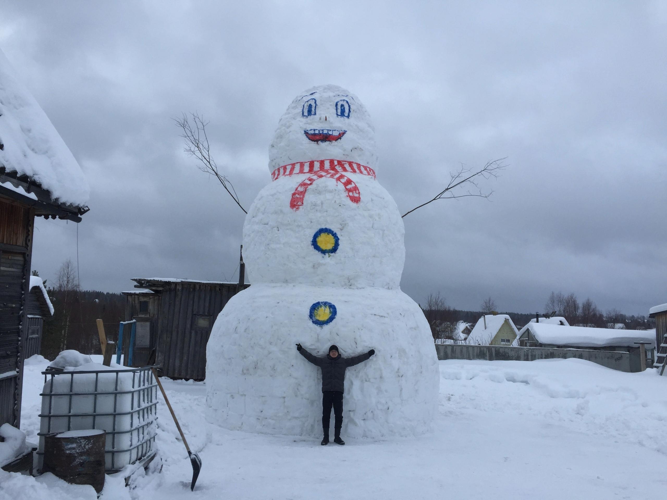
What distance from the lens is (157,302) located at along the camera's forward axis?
1372 centimetres

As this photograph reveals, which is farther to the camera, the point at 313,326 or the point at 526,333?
the point at 526,333

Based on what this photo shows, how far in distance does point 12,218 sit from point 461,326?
58.4 metres

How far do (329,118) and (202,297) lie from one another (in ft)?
22.5

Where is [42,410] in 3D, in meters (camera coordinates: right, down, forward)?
(-2.76, 1.52, 4.52)

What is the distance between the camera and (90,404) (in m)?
4.63

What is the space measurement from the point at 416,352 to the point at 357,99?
15.7ft

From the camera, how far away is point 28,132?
454cm

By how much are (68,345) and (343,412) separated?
32099 mm

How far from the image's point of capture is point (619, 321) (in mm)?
67188

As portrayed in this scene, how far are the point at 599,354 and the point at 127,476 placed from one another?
1671 cm

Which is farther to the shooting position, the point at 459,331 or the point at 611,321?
the point at 611,321

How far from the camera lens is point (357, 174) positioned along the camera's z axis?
27.6 ft

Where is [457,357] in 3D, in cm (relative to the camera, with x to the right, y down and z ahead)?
(472, 410, 1819)

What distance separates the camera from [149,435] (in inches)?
205

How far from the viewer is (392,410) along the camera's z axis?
7.15 m

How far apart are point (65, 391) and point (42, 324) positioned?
19199 millimetres

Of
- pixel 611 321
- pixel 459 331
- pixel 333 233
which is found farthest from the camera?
pixel 611 321

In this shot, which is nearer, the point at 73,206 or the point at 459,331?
the point at 73,206

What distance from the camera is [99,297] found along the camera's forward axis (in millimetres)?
59062

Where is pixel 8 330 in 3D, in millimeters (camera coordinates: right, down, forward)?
(-3165, 783, 4648)

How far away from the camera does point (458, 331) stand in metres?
49.0

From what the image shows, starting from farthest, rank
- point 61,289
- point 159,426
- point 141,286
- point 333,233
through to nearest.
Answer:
1. point 61,289
2. point 141,286
3. point 333,233
4. point 159,426
